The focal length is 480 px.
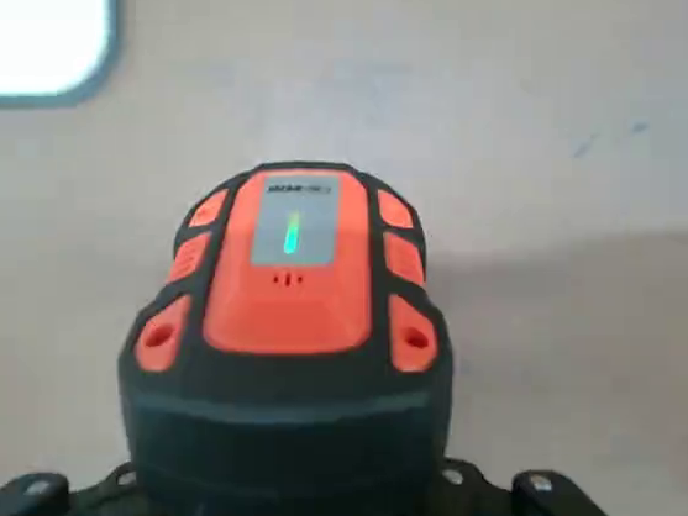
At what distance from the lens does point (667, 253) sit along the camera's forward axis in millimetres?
275

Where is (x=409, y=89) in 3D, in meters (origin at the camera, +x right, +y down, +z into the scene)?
(0.036, -0.094, 0.267)

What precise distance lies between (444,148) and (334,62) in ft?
0.256

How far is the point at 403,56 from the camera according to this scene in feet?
0.870

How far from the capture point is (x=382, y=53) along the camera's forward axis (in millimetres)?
265

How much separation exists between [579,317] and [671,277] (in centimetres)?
5.7

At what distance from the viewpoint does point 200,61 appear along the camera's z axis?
26.7 cm

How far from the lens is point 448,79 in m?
0.266

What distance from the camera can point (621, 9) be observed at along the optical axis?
0.261 meters

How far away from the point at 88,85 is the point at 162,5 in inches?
2.43

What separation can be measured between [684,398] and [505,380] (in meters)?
0.107

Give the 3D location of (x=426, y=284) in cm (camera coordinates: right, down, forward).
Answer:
(4.8, 1.6, 27.9)

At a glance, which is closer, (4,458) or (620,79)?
(620,79)

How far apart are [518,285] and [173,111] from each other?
22.2 cm

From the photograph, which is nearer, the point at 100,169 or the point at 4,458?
the point at 100,169

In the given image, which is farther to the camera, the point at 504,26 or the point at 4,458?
the point at 4,458

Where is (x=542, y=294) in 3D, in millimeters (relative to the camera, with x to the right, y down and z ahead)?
(115, 21, 278)

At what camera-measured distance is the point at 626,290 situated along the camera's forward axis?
278 mm

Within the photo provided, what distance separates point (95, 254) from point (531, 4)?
0.936ft

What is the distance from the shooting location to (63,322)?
0.284 m

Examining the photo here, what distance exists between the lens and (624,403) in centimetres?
28.5
